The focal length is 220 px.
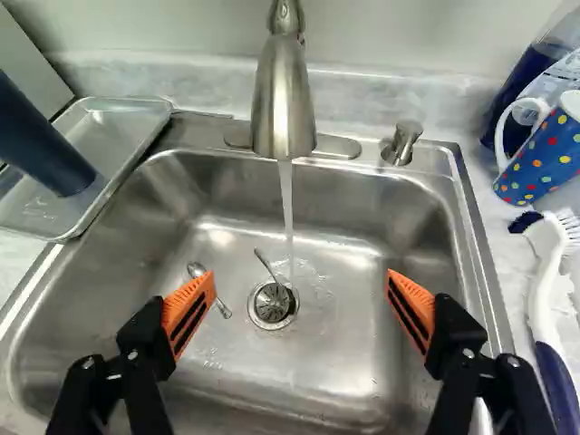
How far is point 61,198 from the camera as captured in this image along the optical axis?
0.35 m

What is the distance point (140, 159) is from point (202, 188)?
116 millimetres

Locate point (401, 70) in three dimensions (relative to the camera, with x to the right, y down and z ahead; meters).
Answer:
(0.176, -0.265, 0.358)

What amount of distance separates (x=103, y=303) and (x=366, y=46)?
1.973ft

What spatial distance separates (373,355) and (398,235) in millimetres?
237

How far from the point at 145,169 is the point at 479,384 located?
491 mm

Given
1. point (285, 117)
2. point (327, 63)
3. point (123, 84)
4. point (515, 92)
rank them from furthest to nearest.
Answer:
point (123, 84)
point (327, 63)
point (515, 92)
point (285, 117)

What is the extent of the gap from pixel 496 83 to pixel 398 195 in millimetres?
234

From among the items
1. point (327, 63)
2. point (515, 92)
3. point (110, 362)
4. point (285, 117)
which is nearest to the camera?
point (110, 362)

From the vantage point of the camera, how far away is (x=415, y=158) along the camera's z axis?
380 mm

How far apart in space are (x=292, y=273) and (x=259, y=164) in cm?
25.0

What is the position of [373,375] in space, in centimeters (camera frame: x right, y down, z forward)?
(14.0, 27.3, 39.4)

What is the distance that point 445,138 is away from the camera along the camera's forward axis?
407 millimetres

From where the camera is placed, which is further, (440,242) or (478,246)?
(440,242)

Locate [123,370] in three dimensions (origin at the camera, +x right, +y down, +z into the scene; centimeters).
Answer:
(-8.0, 6.6, 9.7)

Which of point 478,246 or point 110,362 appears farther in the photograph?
point 478,246

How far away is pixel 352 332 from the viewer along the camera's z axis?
0.43 metres

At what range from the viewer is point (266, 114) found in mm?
151

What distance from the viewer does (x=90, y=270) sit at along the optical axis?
0.33 m

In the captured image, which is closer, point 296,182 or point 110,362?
point 110,362

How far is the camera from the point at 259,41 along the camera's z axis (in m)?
0.36

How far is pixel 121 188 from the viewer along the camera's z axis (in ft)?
1.15

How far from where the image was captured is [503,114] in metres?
0.29
